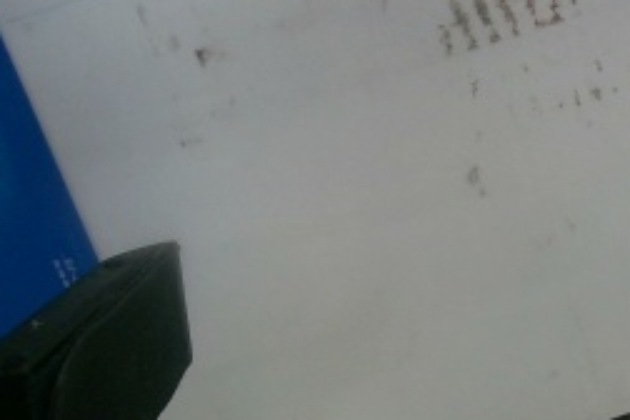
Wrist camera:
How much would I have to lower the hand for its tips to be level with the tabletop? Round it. ~0.17 m
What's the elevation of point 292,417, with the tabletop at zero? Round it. ~0.00 m
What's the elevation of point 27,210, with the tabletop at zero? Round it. ~0.04 m
